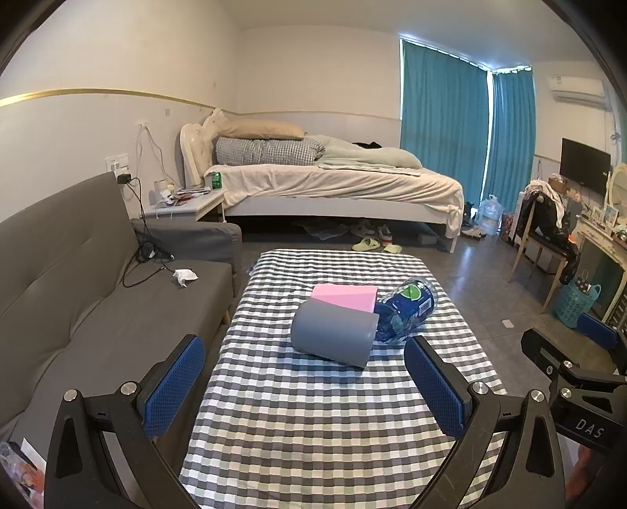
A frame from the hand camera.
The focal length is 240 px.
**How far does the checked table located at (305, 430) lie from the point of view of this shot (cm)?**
21.4 cm

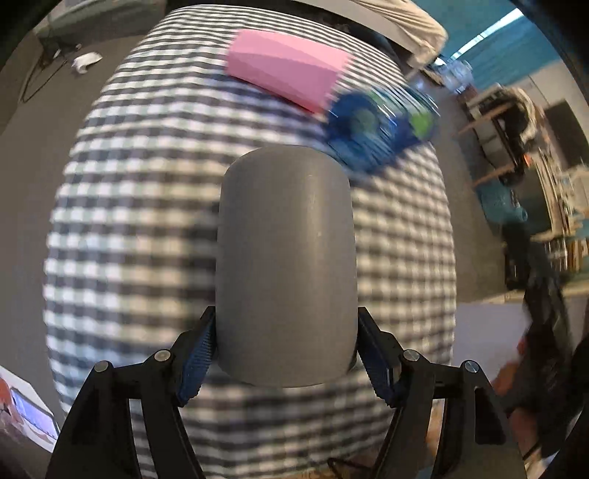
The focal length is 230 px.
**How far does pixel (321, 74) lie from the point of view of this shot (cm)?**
13.2 cm

